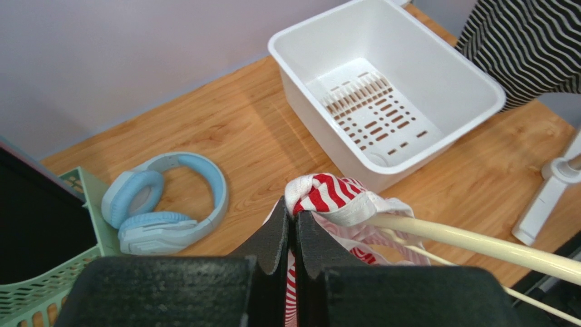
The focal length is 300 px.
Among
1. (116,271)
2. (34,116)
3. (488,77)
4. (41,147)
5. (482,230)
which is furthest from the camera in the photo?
(41,147)

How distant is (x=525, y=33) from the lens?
437 mm

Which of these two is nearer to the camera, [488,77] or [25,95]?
[488,77]

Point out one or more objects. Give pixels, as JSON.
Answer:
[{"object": "white strap", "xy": [355, 212]}]

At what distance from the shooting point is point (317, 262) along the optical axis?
0.240 ft

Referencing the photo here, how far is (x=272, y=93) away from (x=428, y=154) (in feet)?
1.33

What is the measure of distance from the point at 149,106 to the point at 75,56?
0.597 ft

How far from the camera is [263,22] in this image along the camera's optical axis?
2.266 feet

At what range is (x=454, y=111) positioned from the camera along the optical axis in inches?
21.53

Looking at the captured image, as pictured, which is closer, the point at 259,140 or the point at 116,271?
the point at 116,271

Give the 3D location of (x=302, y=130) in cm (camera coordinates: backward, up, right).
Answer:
(-65.2, 8.0, 1.8)

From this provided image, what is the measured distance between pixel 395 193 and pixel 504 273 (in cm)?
22.2

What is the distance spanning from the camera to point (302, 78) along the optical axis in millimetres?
664

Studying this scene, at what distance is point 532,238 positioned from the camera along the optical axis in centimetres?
50.5

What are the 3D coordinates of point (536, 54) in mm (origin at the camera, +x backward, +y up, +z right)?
(-419, 161, 348)

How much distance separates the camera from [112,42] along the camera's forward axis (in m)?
0.55

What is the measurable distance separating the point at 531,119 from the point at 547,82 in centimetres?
27.5

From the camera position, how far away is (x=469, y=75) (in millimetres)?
500
